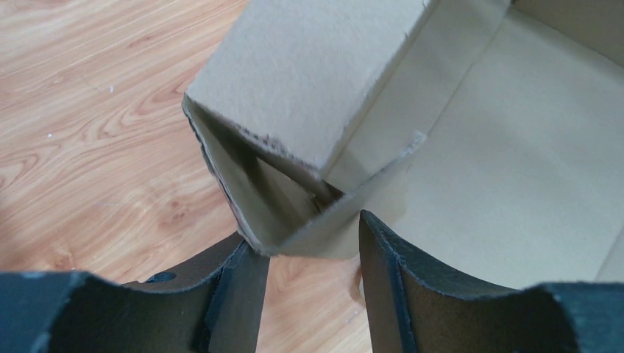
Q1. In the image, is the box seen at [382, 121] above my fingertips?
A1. yes

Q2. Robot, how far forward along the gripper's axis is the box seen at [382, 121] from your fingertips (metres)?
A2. 0.15 metres

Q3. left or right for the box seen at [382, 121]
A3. right

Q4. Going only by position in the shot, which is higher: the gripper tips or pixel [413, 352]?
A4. the gripper tips

